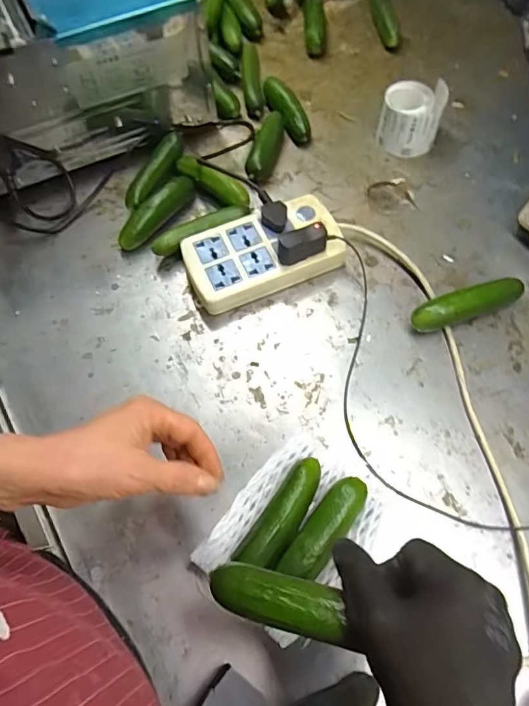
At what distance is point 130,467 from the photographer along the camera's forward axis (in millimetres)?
295

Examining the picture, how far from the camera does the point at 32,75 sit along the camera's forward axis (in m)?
0.501

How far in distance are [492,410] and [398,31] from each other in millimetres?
600

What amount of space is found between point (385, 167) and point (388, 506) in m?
0.438

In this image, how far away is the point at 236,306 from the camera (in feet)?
1.752

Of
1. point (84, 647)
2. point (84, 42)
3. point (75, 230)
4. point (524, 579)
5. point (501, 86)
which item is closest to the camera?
point (84, 647)

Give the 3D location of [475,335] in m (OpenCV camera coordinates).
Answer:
(0.235, -0.019, 0.512)

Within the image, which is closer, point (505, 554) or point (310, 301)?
point (505, 554)

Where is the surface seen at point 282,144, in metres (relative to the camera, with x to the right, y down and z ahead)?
(0.025, -0.289, 0.646)

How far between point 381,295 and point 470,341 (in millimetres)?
111

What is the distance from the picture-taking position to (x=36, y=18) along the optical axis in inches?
18.67

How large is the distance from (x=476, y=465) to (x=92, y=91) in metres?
0.592

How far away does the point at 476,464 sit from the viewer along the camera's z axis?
450mm

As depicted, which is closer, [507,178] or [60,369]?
[60,369]

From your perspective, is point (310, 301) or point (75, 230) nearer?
point (310, 301)

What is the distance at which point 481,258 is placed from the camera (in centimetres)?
55.7

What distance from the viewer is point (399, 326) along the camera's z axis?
1.711ft

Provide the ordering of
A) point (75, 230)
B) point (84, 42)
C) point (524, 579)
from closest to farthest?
1. point (524, 579)
2. point (84, 42)
3. point (75, 230)

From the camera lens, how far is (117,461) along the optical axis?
0.293m

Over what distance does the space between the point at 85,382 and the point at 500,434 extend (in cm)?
44.1

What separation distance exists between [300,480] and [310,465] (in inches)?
0.83

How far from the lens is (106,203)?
2.011 ft

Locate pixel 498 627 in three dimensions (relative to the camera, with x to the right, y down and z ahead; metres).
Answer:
(0.127, 0.149, 0.243)
